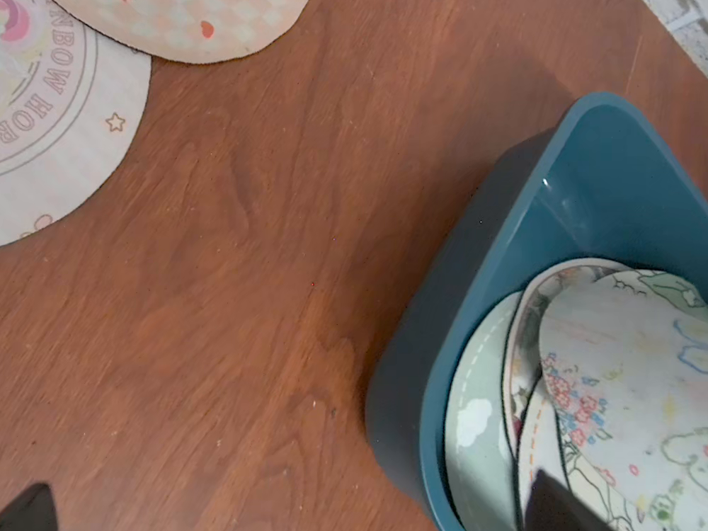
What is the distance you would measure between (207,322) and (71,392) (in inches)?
2.44

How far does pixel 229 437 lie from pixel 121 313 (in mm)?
74

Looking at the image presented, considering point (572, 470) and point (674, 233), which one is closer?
point (572, 470)

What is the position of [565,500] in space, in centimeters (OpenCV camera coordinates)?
(3.5, 3.7, 9.1)

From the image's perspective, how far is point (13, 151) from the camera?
181mm

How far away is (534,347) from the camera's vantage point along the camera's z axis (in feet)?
1.05

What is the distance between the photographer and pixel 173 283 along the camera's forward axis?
21.4 centimetres

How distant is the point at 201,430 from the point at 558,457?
0.706ft

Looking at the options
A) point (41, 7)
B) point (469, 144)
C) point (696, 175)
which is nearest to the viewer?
point (41, 7)

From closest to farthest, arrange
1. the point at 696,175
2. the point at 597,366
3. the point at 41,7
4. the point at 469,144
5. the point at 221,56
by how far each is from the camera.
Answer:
the point at 41,7 < the point at 221,56 < the point at 597,366 < the point at 469,144 < the point at 696,175

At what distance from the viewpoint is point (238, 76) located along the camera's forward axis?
23.8cm

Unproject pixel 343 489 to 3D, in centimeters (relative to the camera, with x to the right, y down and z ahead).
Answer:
(-0.8, 10.6, 25.4)

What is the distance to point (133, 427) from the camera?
0.664ft

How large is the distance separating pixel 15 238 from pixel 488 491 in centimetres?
27.3

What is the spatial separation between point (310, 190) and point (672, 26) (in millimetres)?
431

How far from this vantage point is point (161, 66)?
21.7cm

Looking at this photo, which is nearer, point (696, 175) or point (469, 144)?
point (469, 144)

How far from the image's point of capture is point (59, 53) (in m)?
0.19

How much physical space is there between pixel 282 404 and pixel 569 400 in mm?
171

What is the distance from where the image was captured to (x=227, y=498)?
0.22m

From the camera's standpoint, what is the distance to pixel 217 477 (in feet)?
0.72

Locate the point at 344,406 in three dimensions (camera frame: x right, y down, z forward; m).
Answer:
(-0.007, 0.068, 0.257)

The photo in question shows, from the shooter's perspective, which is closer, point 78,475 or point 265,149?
point 78,475
